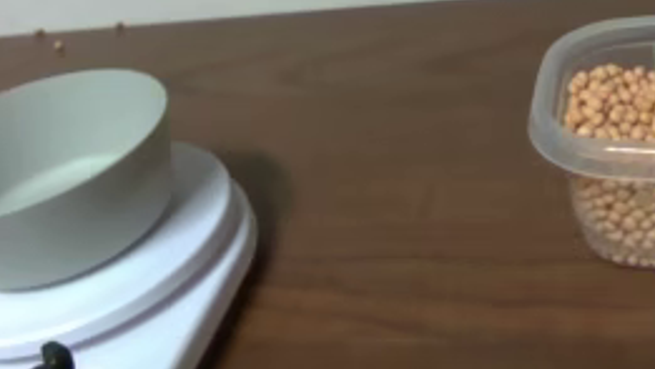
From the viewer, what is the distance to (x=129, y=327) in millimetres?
349

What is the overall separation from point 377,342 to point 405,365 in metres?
0.02

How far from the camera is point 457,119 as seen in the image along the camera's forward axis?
46.9 centimetres

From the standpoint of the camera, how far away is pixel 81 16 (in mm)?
716

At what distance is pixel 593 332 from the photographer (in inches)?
12.28

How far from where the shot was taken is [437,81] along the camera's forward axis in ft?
1.68

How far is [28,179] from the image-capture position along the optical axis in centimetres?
42.5

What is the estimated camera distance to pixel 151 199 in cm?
36.4

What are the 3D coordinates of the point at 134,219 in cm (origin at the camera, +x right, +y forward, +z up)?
(-7.7, 35.7, -1.4)

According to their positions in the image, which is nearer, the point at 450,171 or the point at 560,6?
the point at 450,171

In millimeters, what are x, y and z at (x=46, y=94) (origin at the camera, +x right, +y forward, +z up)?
(-131, 419, 44)

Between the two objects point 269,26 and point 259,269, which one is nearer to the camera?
point 259,269

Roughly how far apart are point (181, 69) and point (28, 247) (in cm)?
31.2

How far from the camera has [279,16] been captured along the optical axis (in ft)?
2.19

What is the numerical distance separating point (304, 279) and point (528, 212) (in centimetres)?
11.0

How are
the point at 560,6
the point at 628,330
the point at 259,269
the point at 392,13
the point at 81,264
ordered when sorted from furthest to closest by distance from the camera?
the point at 392,13, the point at 560,6, the point at 259,269, the point at 81,264, the point at 628,330

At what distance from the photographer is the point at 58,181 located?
423 millimetres

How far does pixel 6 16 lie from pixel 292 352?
0.51 meters

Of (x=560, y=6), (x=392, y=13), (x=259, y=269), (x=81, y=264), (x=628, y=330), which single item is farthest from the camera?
(x=392, y=13)

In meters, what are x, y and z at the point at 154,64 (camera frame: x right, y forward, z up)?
(-0.127, 0.647, 0.092)

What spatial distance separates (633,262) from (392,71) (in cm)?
25.1

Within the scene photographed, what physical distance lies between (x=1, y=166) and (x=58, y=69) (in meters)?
0.28
